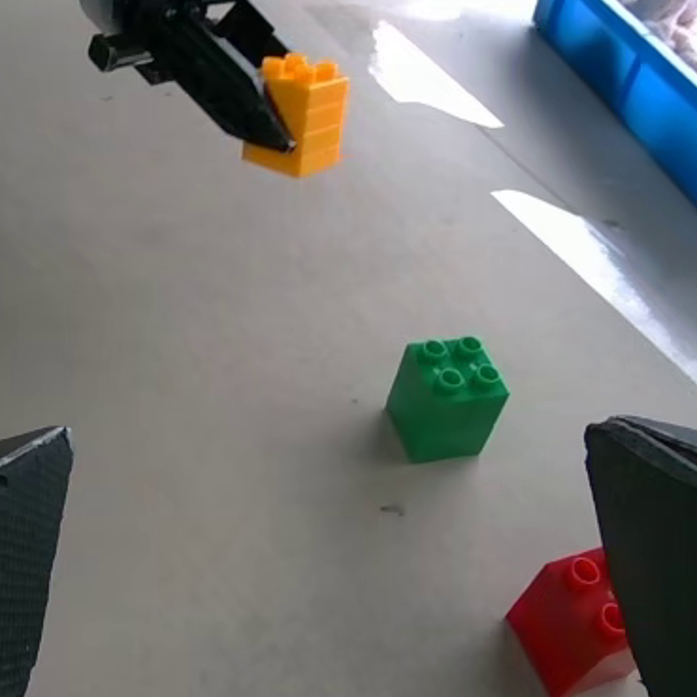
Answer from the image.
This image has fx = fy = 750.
**The green cube at pixel (447, 400) less wide than 120 mm?
(A) No (B) Yes**
(B) Yes

**Compare the depth of the held yellow cube at pixel (302, 113) and the red cube at pixel (581, 626); which is closer to the camera?
(A) the red cube (B) the held yellow cube**
(A) the red cube

**i need the depth for the green cube at pixel (447, 400)
(A) 155 mm (B) 269 mm**
(B) 269 mm

